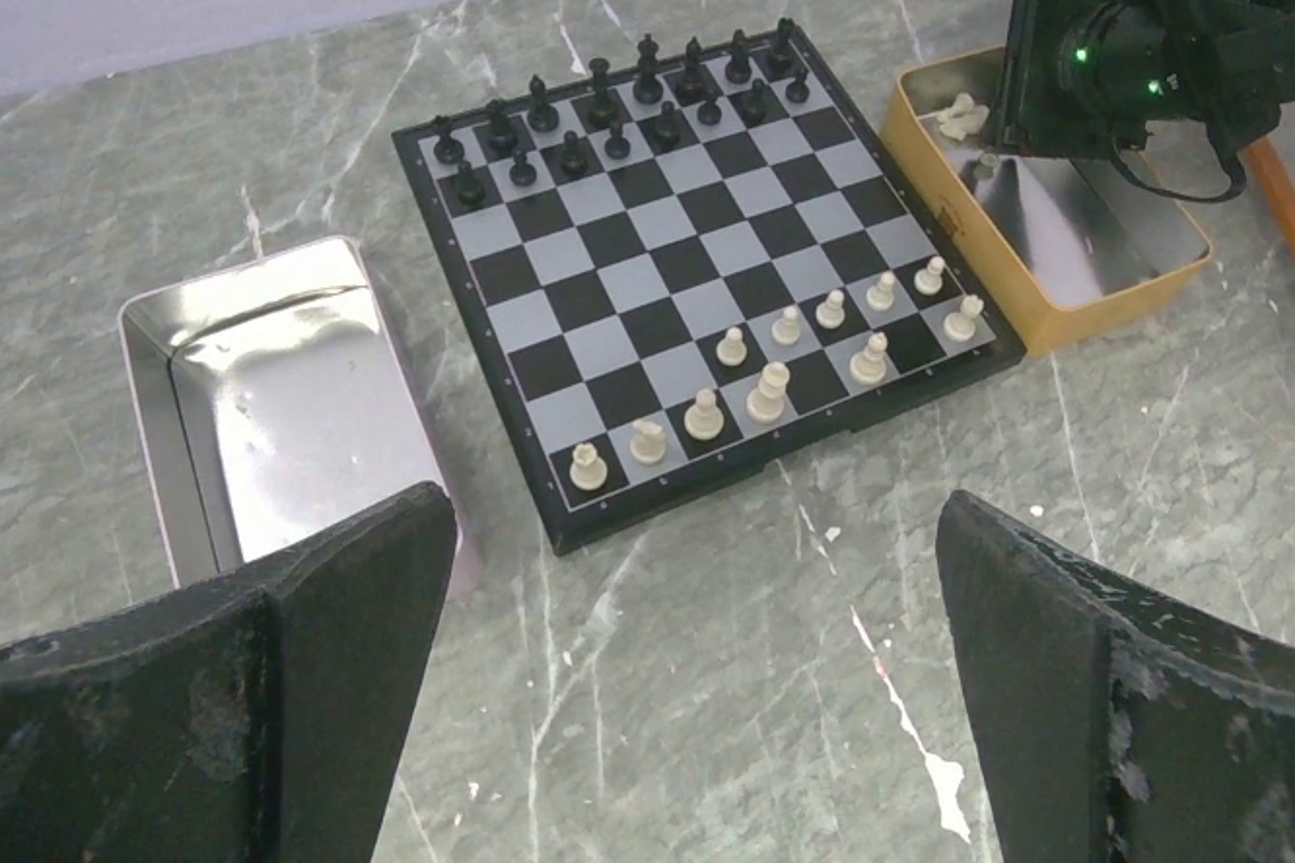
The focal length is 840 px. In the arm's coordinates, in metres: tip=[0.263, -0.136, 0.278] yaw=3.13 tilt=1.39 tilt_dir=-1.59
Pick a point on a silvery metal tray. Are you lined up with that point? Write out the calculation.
Silvery metal tray: pixel (279, 416)
Where the gripper would land, going straight down: (661, 720)
Gap right in the image: about -0.207 m
Gap up in the image: about 0.143 m
Image right, in the arm's axes = (cos(yaw), sin(yaw)) = (cos(3.13), sin(3.13)) = (-1.000, 0.012)
Image up, in the arm's axes = (-sin(yaw), cos(yaw)) = (-0.012, -1.000)
Move = gap right * image right + gap up * image up = -0.207 * (-1.000, 0.012) + 0.143 * (-0.012, -1.000) = (0.205, -0.145) m
Target = tip + move = (0.263, -0.136) + (0.205, -0.145) = (0.468, -0.281) m
Length of the move = sqrt(0.205^2 + (-0.145)^2) = 0.251 m
Lined up (within 0.02 m)? 0.251 >= 0.02, so no
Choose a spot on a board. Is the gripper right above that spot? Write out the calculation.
Board: pixel (629, 259)
Where the gripper would land, going straight down: (661, 720)
Gap right in the image: about -0.031 m
Gap up in the image: about 0.244 m
Image right, in the arm's axes = (cos(yaw), sin(yaw)) = (cos(3.13), sin(3.13)) = (-1.000, 0.012)
Image up, in the arm's axes = (-sin(yaw), cos(yaw)) = (-0.012, -1.000)
Move = gap right * image right + gap up * image up = -0.031 * (-1.000, 0.012) + 0.244 * (-0.012, -1.000) = (0.028, -0.244) m
Target = tip + move = (0.263, -0.136) + (0.028, -0.244) = (0.291, -0.380) m
Length of the move = sqrt(0.028^2 + (-0.244)^2) = 0.246 m
Lined up (within 0.02 m)? 0.246 >= 0.02, so no
